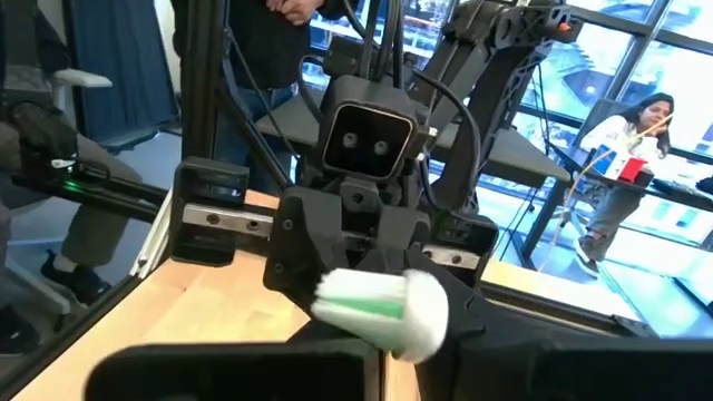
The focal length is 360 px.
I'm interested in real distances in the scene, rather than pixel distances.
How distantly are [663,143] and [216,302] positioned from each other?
2659 mm

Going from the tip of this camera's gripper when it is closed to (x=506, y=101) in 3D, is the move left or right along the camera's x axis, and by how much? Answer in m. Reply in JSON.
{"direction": "right", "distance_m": 0.158}

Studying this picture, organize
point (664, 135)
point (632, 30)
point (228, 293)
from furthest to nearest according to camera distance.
point (632, 30) → point (664, 135) → point (228, 293)

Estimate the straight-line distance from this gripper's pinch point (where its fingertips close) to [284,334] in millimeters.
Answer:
356

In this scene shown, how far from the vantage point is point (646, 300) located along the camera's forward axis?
246.8cm

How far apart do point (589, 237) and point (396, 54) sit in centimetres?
287.3

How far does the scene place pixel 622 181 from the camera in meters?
1.944

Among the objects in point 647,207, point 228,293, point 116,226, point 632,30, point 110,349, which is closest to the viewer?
point 110,349

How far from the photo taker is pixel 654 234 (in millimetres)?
3253

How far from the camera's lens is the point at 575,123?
315.7 cm

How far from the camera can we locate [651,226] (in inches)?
127.92

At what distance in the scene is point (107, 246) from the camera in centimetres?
122.0

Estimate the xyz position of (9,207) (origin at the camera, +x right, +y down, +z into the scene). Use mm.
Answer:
(-1015, 21, 1022)

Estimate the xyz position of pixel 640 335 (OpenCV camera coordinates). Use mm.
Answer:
(433, 212, 559)

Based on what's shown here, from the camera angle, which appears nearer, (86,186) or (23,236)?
(86,186)

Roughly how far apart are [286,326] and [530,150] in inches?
33.48

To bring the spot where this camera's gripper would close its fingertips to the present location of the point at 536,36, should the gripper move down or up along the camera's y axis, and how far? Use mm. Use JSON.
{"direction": "up", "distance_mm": 201}

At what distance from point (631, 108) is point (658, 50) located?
1.158 meters

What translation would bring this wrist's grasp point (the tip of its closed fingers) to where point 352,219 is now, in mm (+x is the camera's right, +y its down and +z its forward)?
(-16, -10, 57)

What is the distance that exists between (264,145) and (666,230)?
3997 mm

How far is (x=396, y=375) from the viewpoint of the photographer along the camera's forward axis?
408mm

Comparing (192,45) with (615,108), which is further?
(615,108)

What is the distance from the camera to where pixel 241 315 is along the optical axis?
1.401 ft

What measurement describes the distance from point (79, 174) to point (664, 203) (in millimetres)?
4042

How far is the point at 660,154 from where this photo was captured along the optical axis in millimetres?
2067

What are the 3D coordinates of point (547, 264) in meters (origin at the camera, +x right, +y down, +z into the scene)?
(1.280, 0.446, 2.501)
